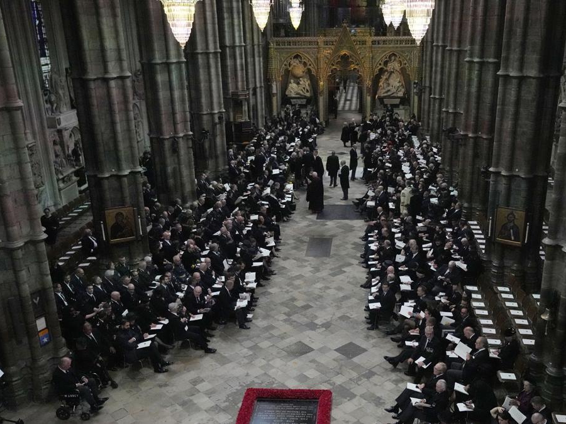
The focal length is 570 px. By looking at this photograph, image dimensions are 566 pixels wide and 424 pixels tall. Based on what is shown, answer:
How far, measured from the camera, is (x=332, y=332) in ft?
44.8

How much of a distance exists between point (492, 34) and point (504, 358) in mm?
10786

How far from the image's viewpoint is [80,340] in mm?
11502

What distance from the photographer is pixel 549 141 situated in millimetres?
13819

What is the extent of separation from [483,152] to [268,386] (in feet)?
35.8

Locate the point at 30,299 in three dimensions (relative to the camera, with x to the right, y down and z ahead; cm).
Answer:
(-480, 168, 1115)

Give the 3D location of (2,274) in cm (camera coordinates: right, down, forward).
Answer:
(-519, 115, 1087)

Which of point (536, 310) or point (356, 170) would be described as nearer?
point (536, 310)

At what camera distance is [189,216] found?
62.9 ft

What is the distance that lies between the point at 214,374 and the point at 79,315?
3336 millimetres

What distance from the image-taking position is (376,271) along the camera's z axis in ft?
50.1

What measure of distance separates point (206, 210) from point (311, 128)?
45.0 ft

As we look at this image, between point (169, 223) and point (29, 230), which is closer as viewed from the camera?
point (29, 230)

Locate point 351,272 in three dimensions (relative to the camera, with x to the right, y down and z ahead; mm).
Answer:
(2044, 1806, 16943)

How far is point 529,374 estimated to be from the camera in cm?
1014

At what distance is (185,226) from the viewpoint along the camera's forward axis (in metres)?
18.0

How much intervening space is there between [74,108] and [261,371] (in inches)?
579

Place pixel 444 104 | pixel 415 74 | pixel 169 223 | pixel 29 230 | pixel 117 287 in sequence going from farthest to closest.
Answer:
pixel 415 74 > pixel 444 104 > pixel 169 223 > pixel 117 287 > pixel 29 230

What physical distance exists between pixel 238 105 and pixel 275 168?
296 inches

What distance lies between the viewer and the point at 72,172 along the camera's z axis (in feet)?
72.8

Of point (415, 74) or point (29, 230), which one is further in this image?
point (415, 74)

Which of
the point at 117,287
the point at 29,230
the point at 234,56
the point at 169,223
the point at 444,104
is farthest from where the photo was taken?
the point at 234,56

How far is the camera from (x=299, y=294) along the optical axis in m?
15.6
